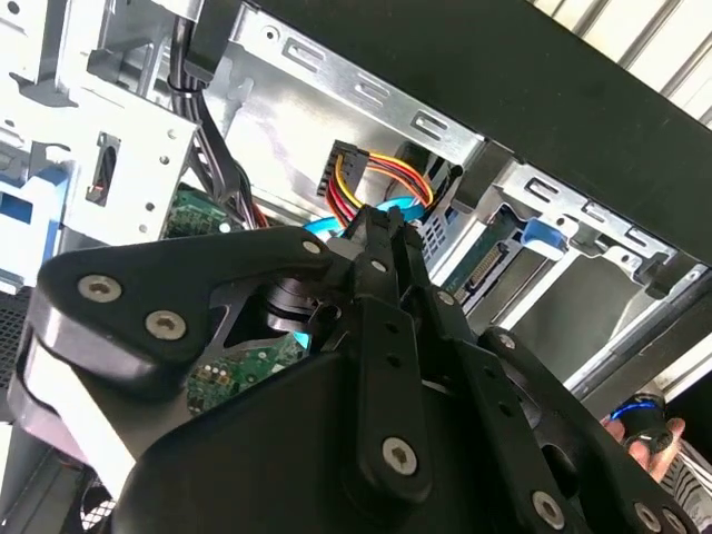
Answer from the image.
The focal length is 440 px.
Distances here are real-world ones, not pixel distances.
The straight-line distance between the spot at pixel (656,233) and the spot at pixel (63,125) is 20.8 cm.
Weighing the spot at pixel (63,125) against the spot at pixel (369,404) for camera distance, the nearer is the spot at pixel (369,404).
When the spot at pixel (379,270) and the spot at pixel (656,233) are compared by distance to the camera, the closer is the spot at pixel (379,270).
The camera sees the spot at pixel (394,369) at a depth of 8.0 cm.
The spot at pixel (92,218) sits 16.3 cm from the camera.
The spot at pixel (260,497) has a depth from the camera of 5.6 cm.
Measured point to point, the spot at pixel (260,497) and the spot at pixel (379,270) are 7.3 cm apart.
